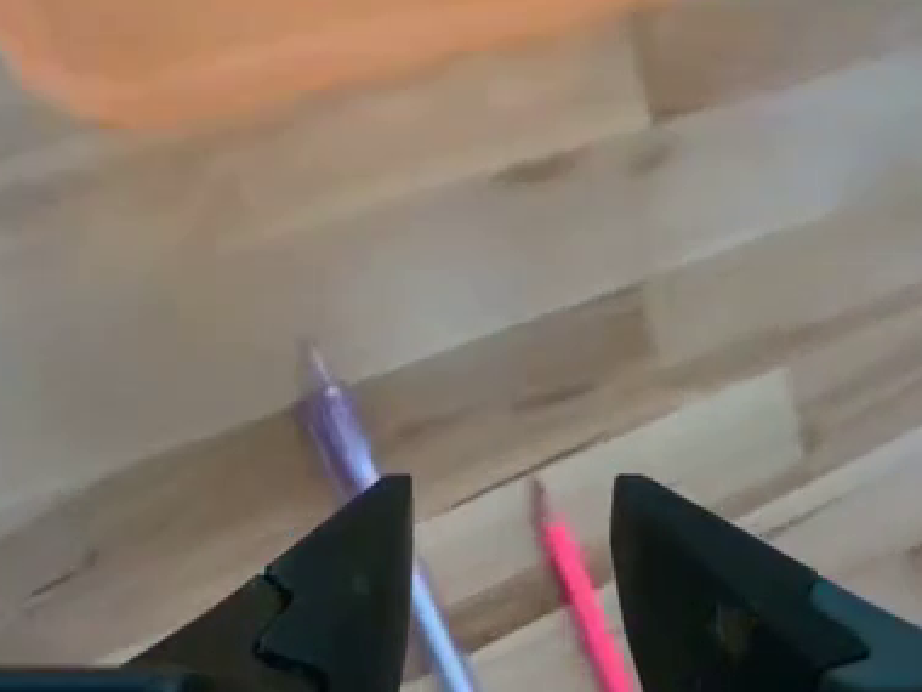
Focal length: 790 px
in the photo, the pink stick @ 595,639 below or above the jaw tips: below
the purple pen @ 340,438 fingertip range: 115 mm
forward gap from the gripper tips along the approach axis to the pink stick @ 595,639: 109 mm
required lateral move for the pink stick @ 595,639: right
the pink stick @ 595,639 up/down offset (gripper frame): down 107 mm
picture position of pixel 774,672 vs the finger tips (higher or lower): lower
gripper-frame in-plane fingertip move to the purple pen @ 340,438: left 42 mm and down 34 mm
